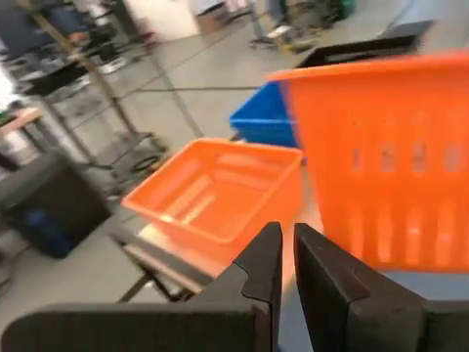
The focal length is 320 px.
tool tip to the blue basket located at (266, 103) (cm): 32.2
